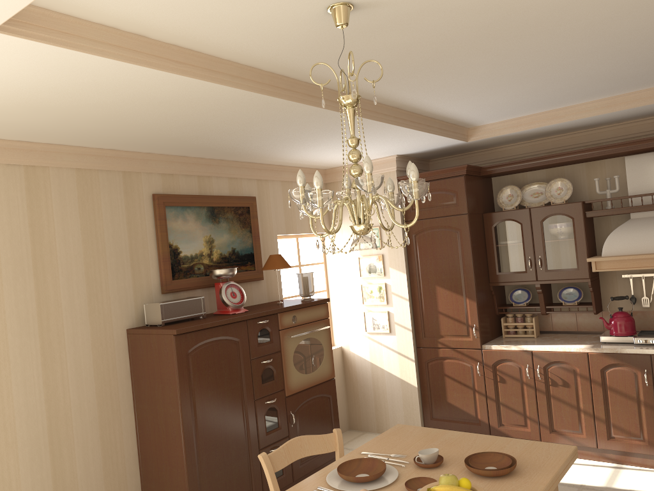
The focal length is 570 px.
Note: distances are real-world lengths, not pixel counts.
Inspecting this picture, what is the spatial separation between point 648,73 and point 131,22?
118 inches

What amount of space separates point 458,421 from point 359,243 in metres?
3.30

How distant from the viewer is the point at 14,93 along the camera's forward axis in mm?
2354

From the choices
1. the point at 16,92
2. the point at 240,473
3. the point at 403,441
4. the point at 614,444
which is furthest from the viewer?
the point at 614,444

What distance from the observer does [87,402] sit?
340 centimetres

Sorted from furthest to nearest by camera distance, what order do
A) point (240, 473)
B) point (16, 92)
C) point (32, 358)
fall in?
point (240, 473), point (32, 358), point (16, 92)

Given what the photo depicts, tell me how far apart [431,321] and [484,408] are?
2.68ft

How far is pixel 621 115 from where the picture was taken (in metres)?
4.13

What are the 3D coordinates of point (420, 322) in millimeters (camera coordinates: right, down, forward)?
(818, 673, 4954)

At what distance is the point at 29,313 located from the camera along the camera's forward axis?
3.17m

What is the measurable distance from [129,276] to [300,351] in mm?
1352

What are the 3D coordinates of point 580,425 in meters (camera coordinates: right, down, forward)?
(1.88, 1.33, 4.20)

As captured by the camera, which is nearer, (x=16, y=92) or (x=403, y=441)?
(x=16, y=92)

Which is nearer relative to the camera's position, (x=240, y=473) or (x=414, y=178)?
(x=414, y=178)

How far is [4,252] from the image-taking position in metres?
3.09

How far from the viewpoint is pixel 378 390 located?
17.1ft

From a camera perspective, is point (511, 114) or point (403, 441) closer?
point (403, 441)

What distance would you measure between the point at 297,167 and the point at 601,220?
8.47 ft

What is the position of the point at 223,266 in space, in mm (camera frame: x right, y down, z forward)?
(-789, 163, 4308)

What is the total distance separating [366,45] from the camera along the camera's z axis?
2487 millimetres

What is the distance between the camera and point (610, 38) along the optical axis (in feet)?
8.86

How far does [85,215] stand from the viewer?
348 centimetres

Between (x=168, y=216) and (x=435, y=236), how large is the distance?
7.28 feet
